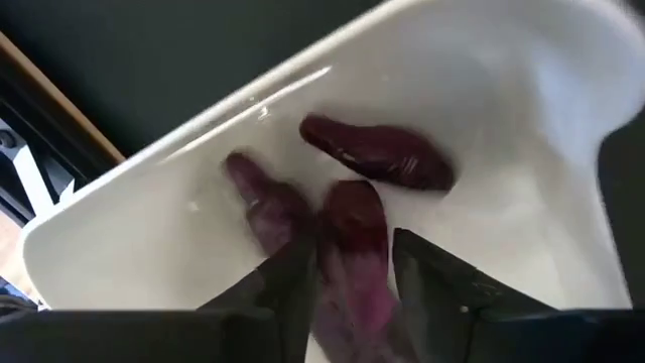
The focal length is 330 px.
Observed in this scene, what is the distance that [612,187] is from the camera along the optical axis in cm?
12.4

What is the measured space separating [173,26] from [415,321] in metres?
0.14

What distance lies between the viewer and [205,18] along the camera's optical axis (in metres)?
0.13

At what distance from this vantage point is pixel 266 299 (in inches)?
2.44

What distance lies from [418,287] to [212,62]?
0.387 ft

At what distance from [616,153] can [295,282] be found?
0.417ft

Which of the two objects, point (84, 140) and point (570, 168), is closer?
point (570, 168)

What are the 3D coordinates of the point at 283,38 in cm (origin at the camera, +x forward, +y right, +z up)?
(12.4, -1.6, 5.6)

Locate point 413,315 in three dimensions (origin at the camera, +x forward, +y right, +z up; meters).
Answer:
(0.085, 0.023, -0.034)

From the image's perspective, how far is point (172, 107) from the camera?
15.0 cm

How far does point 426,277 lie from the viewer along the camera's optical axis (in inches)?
2.98

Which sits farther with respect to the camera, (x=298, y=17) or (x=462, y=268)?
(x=298, y=17)

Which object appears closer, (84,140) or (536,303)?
(536,303)

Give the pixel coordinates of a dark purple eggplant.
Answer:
(353, 256)

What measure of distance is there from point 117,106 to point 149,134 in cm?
1.9

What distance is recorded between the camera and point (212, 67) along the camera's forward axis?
137 millimetres

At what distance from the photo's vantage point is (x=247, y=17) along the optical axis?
0.412ft

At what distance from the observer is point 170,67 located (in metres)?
0.14
